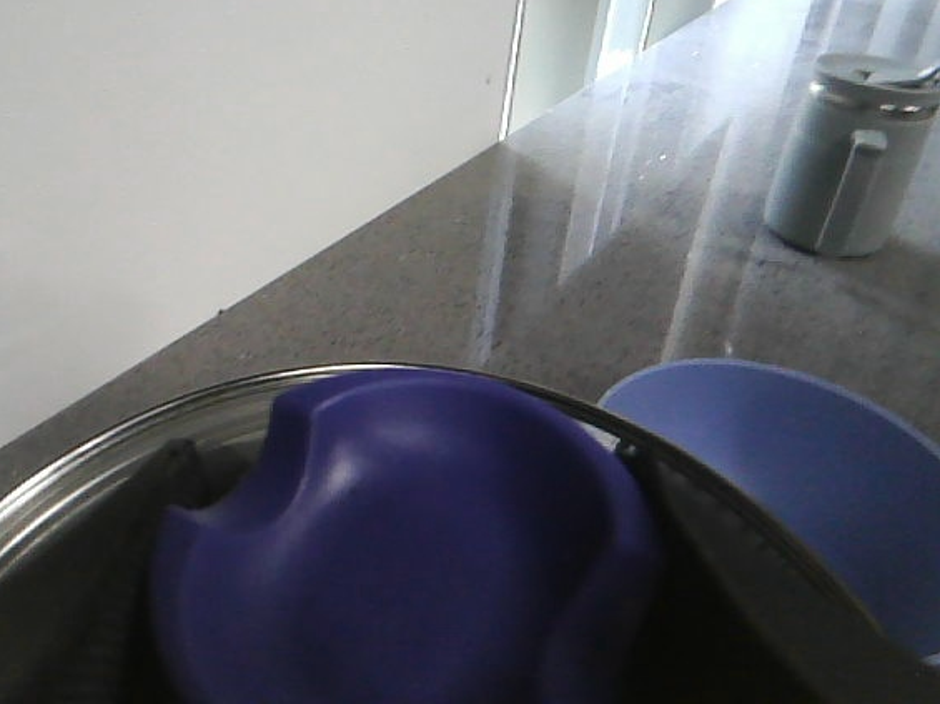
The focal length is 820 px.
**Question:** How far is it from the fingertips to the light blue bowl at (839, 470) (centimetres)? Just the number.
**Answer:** 31.5

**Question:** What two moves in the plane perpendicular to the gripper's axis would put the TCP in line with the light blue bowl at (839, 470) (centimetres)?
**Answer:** right by 19.1, then down by 13.7

